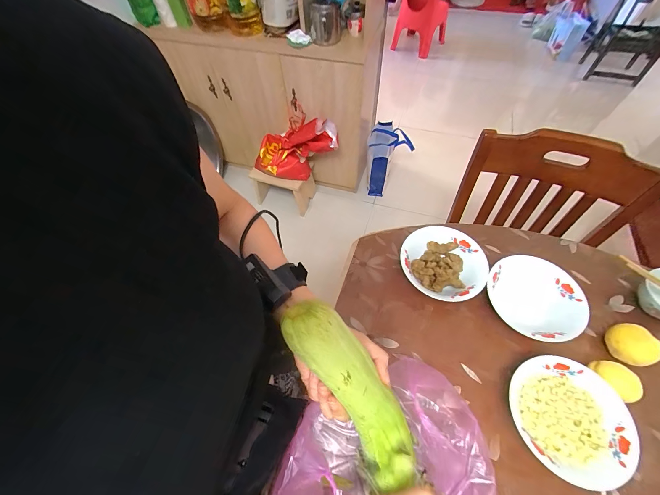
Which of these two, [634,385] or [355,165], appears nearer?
[634,385]

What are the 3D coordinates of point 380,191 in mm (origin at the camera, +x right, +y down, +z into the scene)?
(313, -349, 1750)

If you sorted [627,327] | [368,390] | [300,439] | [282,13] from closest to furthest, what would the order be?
1. [368,390]
2. [300,439]
3. [627,327]
4. [282,13]

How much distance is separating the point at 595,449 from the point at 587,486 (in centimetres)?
6.1

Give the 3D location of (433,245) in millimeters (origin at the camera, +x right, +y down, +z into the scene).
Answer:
(230, -4, 625)

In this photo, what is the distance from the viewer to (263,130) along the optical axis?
1.598 meters

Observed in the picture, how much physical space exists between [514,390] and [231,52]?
1661 mm

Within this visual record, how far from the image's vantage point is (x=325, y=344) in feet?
0.841

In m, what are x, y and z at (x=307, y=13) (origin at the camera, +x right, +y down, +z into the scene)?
(-0.099, -1.011, 1.213)

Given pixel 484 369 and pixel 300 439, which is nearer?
pixel 300 439

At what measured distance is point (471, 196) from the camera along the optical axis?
813 millimetres

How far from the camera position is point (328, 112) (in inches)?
58.06

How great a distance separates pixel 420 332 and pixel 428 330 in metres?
0.017

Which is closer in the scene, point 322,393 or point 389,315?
point 322,393

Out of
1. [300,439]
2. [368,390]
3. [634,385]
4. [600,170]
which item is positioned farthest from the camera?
[600,170]

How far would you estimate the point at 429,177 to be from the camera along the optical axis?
6.646ft

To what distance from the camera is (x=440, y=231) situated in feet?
2.057

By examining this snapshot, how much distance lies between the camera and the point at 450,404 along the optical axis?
19.28 inches

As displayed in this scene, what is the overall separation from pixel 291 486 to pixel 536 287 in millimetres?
550

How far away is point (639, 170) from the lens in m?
0.600

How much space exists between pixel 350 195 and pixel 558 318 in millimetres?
1410

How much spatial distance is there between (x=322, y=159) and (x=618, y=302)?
1.463m

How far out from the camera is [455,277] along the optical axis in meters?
0.557
